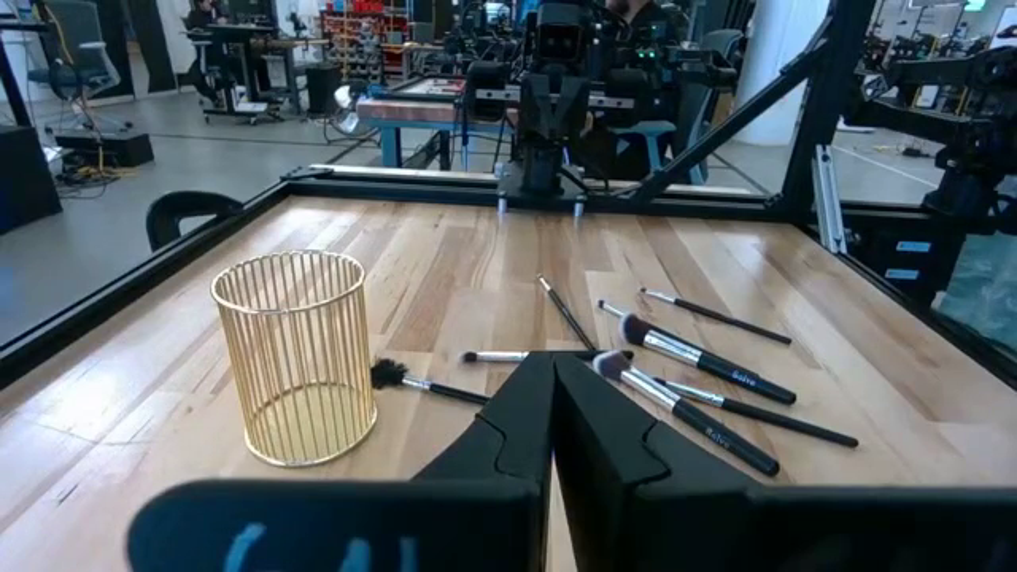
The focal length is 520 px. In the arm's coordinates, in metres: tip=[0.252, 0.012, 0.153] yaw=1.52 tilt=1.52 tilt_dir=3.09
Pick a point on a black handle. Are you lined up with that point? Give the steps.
Black handle: pixel (696, 420)
Spot straight below the gripper: below the image
Error right in the image ≈ 0.113 m
Error up in the image ≈ 0.179 m
Image right, in the arm's axes = (cos(yaw), sin(yaw)) = (cos(1.52), sin(1.52)) = (0.051, 0.999)
Image up, in the arm's axes = (-sin(yaw), cos(yaw)) = (-0.999, 0.051)
Move = error right * image right + error up * image up = 0.113 * (0.051, 0.999) + 0.179 * (-0.999, 0.051) = (-0.173, 0.122) m
New position = tip + move = (0.252, 0.012) + (-0.173, 0.122) = (0.079, 0.134) m
Length of the move = sqrt((-0.173)^2 + 0.122^2) = 0.212 m
Lined up (within 0.02 m)? 0.212 >= 0.02, so no
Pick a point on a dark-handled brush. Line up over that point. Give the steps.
Dark-handled brush: pixel (390, 375)
Spot straight below the gripper: below the image
Error right in the image ≈ -0.092 m
Error up in the image ≈ 0.215 m
Image right, in the arm's axes = (cos(yaw), sin(yaw)) = (cos(1.52), sin(1.52)) = (0.051, 0.999)
Image up, in the arm's axes = (-sin(yaw), cos(yaw)) = (-0.999, 0.051)
Move = error right * image right + error up * image up = -0.092 * (0.051, 0.999) + 0.215 * (-0.999, 0.051) = (-0.219, -0.081) m
New position = tip + move = (0.252, 0.012) + (-0.219, -0.081) = (0.033, -0.069) m
Length of the move = sqrt((-0.219)^2 + (-0.081)^2) = 0.233 m
Lined up to begin with (within 0.02 m)? 0.233 >= 0.02, so no
